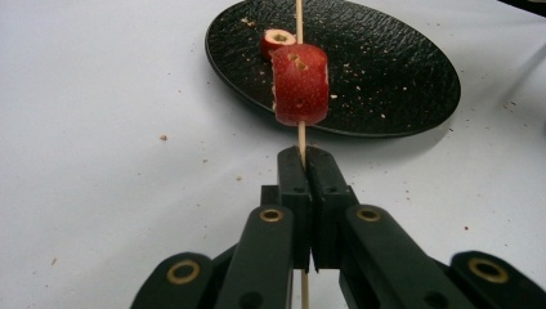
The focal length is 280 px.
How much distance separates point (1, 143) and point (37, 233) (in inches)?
2.76

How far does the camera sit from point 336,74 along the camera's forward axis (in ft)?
0.76

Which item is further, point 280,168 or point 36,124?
point 36,124

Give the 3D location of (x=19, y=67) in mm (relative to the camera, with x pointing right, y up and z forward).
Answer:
(-187, 64, 204)

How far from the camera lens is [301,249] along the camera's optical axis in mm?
79

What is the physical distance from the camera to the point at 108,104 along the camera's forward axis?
190 millimetres

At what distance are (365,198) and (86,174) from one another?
0.520 feet

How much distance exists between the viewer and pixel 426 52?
10.00 inches

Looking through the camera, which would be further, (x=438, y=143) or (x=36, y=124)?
(x=438, y=143)

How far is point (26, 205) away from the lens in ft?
0.45

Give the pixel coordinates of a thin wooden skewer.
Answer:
(299,19)

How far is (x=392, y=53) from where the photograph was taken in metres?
0.26

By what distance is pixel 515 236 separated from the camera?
0.527ft

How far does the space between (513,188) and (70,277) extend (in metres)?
0.26

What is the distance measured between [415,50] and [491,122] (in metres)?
0.09

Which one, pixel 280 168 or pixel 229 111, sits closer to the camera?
pixel 280 168

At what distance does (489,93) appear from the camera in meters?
0.26

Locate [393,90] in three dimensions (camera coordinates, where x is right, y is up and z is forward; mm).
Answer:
(96, 51, 222)
